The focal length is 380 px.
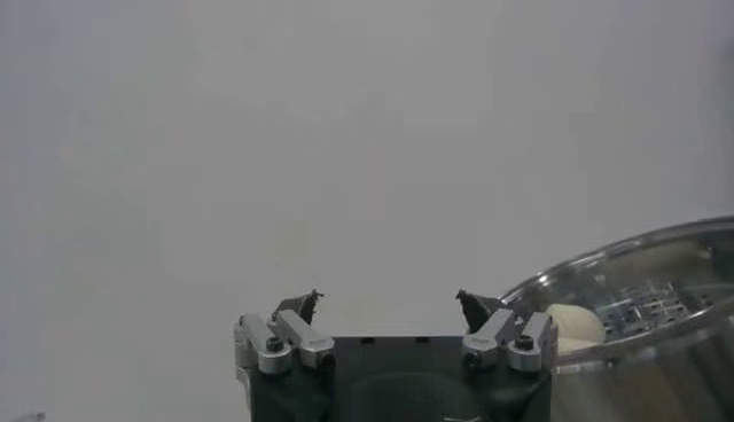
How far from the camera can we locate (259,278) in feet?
2.277

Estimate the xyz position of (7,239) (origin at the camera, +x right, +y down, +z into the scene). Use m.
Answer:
(-0.639, 0.047, 0.661)

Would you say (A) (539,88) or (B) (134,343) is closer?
(B) (134,343)

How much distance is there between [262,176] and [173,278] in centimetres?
24.5

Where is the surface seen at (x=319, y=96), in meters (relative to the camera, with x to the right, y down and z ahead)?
(-0.095, -0.222, 0.726)

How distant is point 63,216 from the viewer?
26.49 inches

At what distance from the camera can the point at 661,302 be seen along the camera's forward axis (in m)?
0.432

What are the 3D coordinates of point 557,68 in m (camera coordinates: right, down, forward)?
(0.389, -0.297, 0.771)

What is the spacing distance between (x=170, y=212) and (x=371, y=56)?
0.482 meters

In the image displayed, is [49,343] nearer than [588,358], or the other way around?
[588,358]

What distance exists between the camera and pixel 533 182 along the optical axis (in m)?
0.739

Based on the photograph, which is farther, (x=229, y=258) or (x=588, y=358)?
(x=229, y=258)

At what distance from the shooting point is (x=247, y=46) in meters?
0.719

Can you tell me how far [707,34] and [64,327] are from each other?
55.40 inches

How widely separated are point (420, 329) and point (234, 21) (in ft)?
2.238

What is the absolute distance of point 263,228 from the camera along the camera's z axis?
0.700m

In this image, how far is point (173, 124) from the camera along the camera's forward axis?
0.699 metres

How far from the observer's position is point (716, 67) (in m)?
0.800

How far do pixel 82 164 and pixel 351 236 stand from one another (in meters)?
0.508

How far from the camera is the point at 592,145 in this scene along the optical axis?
29.80 inches

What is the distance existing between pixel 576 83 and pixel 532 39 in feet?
0.416
